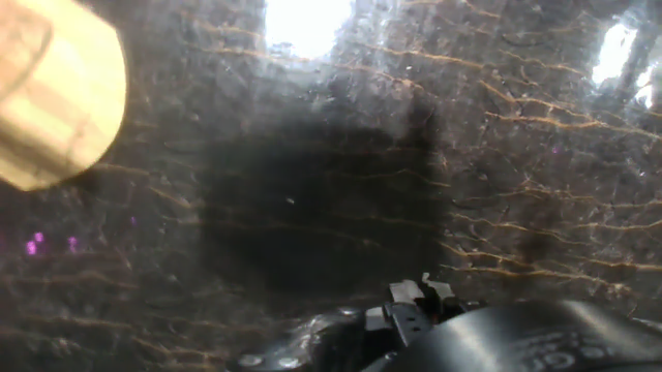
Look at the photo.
Work out how far the rack near (52, 93) is from the camera's viewpoint. Use cm. That's 36.9cm.
how far between the point at (231, 97) and the rack near (52, 93)
Use cm. 13.7cm or so.
Need the closer of the point at (231, 97) and the point at (610, 266) to the camera. Closer: the point at (231, 97)
Estimate the distance that separates the point at (615, 112) and the point at (169, 259). Use cm. Around 41.8cm, point to point.
The point at (637, 64): less than 90cm from camera? Yes or no? Yes
Determine whether the point at (169, 259) is positioned at a distance of less than 17cm from the camera. Yes or no? No
Along the viewing direction, how far away is the point at (249, 254)? Use cm. 42.7cm or so.
